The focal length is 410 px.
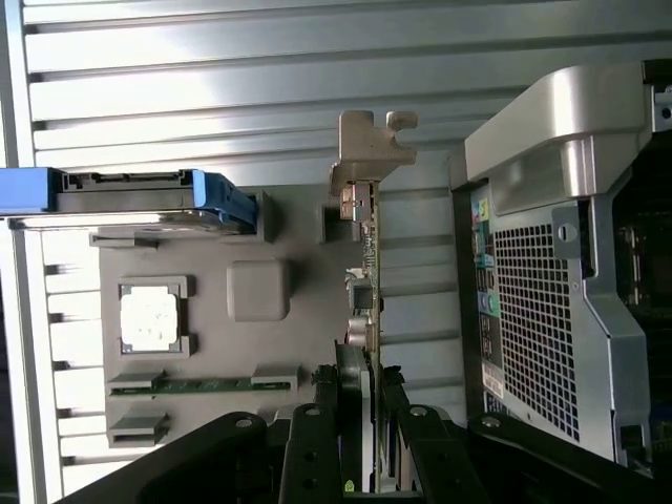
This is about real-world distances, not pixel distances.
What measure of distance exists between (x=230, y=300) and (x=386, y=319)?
0.176 m

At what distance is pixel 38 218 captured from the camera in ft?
0.618

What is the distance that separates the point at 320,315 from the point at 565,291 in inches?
7.32

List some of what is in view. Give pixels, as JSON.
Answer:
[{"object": "upright gpu", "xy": [370, 281]}]

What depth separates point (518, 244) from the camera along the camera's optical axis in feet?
0.840

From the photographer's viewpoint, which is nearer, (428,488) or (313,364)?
(428,488)

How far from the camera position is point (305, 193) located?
33.7cm

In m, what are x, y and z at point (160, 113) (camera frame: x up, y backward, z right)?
(0.119, -0.343, -0.146)

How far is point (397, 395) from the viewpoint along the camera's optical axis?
128mm

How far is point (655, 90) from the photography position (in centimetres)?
17.7

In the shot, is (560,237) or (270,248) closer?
(560,237)

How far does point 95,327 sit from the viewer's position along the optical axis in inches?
13.41

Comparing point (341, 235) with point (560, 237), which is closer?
point (560, 237)

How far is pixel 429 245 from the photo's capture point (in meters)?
0.344

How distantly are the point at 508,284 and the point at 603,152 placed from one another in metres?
0.115

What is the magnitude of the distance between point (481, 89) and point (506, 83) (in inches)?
0.86

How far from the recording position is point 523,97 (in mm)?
202

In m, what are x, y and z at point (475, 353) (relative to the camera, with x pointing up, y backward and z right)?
(-0.076, -0.326, 0.111)
